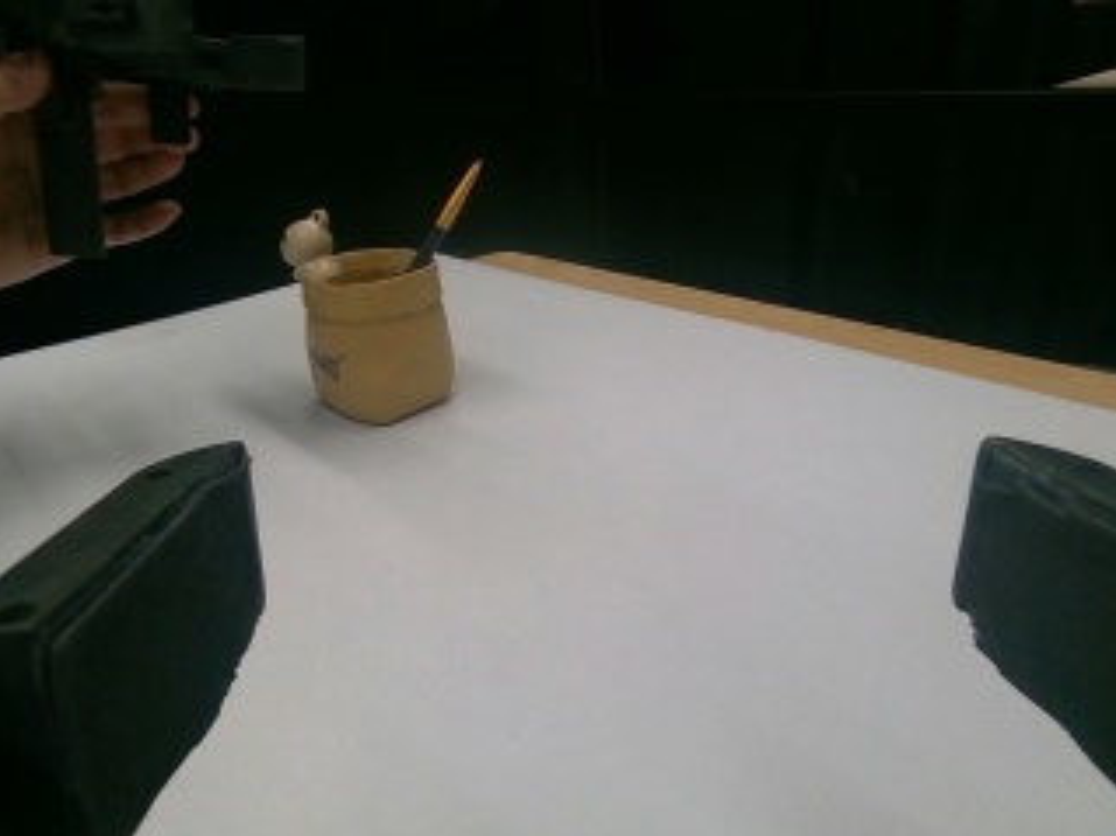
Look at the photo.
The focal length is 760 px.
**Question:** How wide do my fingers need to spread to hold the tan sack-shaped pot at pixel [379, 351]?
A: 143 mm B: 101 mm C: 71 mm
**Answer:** C: 71 mm

